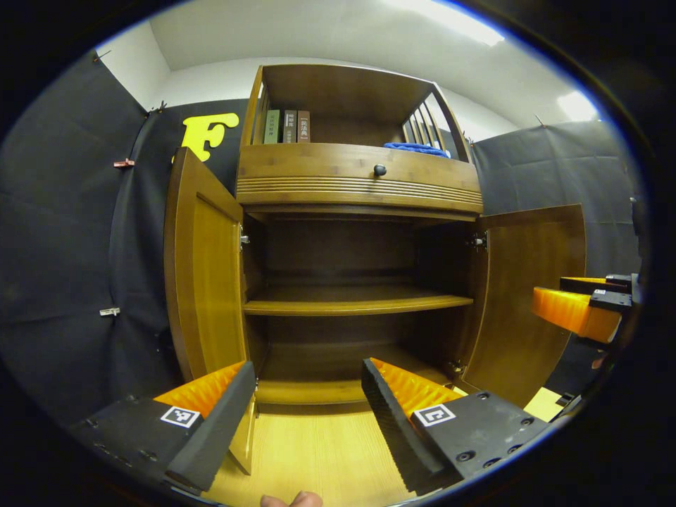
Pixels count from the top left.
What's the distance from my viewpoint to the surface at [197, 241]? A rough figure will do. I'd estimate 176 mm.
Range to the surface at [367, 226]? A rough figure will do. Its depth is about 841 mm.
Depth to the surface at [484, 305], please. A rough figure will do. I'd say 424 mm.
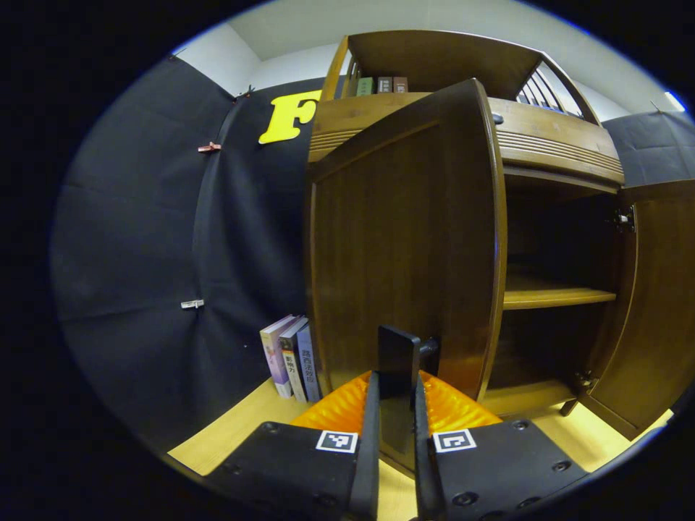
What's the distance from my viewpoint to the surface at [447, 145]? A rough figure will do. I'd estimate 123 mm.
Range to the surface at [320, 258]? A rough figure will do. Its depth is about 333 mm.
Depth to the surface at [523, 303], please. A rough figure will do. I'd say 259 mm.
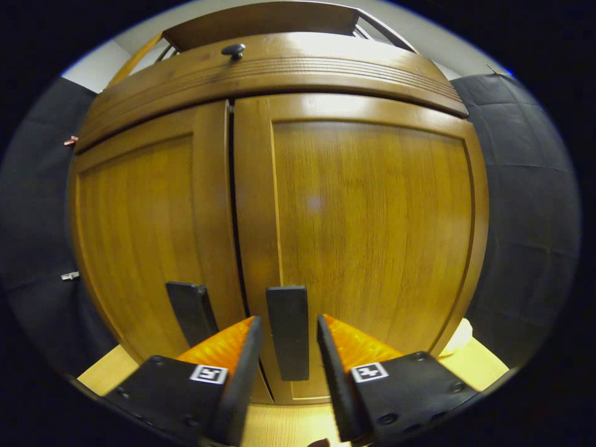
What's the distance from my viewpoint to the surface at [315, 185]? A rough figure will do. I'd estimate 153 mm.
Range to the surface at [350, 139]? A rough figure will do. Its depth is about 148 mm.
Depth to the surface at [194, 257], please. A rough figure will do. I'd say 161 mm.
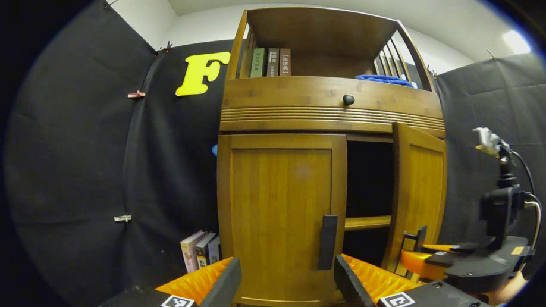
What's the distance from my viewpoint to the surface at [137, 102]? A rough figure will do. I'd estimate 842 mm.
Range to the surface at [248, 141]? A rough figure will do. Its depth is about 409 mm.
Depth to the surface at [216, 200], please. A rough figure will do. I'd say 847 mm.
